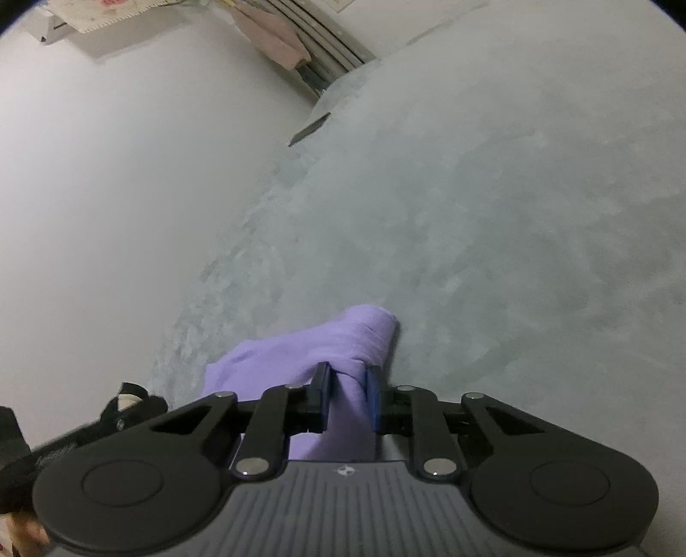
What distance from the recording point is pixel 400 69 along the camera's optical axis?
671 mm

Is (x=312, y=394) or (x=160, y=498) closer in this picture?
(x=160, y=498)

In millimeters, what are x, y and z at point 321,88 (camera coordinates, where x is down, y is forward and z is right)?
(-1570, 2041, -172)

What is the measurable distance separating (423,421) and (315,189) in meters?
0.446

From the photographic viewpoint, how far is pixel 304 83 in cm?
215.2

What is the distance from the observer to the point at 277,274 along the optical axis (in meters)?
0.377

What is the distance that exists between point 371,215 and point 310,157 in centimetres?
43.4

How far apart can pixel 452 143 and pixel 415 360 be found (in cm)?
22.0

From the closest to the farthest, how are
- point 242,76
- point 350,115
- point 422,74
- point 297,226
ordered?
point 297,226
point 422,74
point 350,115
point 242,76

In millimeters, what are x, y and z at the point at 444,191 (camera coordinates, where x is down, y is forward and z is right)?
(-84, 238, 80)

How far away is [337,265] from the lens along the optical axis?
0.944 ft

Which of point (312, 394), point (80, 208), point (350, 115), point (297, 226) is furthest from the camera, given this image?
point (80, 208)

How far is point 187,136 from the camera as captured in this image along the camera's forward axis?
1.423 m

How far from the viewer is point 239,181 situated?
1609 millimetres

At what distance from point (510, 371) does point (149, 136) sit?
178.1 cm

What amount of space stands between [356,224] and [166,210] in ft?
4.418

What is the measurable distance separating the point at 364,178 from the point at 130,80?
5.937 ft

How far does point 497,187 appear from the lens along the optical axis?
0.196 m

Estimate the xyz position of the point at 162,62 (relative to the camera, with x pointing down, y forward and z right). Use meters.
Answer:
(-1.439, 1.326, -1.117)

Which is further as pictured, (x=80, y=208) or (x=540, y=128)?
(x=80, y=208)

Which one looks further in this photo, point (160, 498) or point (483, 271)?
point (483, 271)

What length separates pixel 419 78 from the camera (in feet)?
1.656

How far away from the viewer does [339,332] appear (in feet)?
0.523
